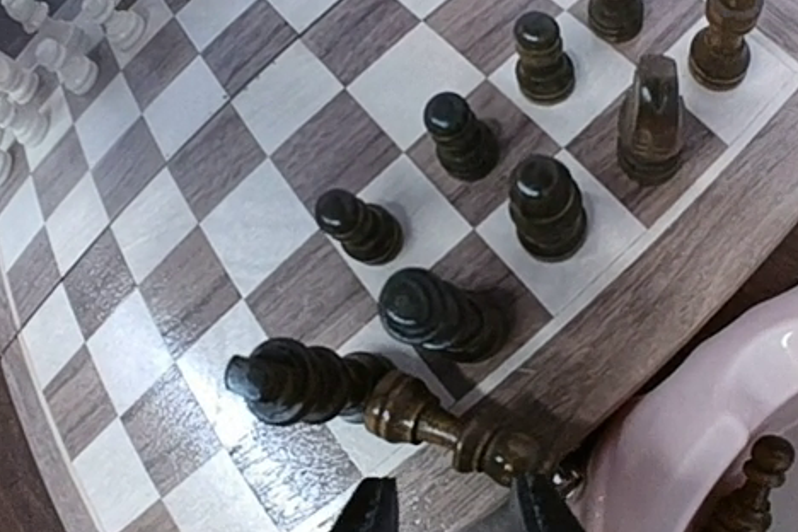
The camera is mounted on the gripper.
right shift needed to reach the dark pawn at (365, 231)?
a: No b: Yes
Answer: a
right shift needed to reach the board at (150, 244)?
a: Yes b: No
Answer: b
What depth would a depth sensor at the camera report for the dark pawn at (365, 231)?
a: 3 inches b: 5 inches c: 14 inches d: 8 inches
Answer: b
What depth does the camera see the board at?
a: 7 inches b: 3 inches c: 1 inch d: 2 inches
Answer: a
